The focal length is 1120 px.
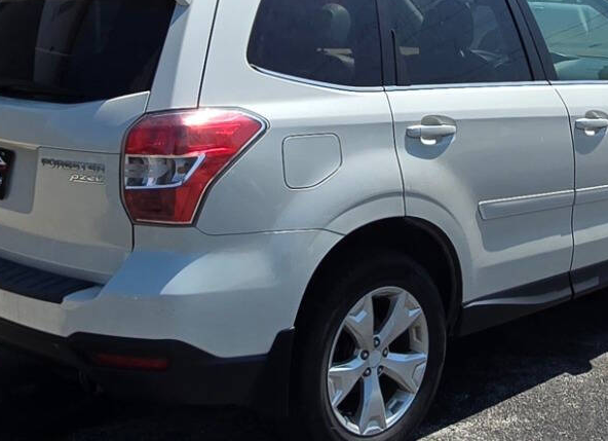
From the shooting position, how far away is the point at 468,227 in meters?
4.28

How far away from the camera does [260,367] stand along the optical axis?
3.64 meters

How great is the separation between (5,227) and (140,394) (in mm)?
836

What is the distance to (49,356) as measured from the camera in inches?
147

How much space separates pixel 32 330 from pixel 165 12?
44.2 inches

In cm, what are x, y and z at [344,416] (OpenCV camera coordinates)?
(15, 69, 400)

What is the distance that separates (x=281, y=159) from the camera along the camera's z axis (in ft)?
11.9

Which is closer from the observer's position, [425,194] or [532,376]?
[425,194]

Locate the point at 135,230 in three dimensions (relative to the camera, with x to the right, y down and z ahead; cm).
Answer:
(-52, 3, 354)

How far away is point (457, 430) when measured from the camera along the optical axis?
440 centimetres

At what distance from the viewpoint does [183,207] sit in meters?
3.47

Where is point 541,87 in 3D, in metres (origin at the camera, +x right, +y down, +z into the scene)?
(1.00, -0.55, 4.63)

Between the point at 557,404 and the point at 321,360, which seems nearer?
the point at 321,360

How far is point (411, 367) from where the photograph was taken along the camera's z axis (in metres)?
4.16

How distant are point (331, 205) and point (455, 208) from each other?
26.1 inches

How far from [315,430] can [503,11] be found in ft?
6.46

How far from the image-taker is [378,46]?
4.11 m

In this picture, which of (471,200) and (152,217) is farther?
(471,200)

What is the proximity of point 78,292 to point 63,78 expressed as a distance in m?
0.76

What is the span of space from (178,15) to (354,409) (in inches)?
59.6

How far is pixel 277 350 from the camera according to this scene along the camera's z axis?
144 inches
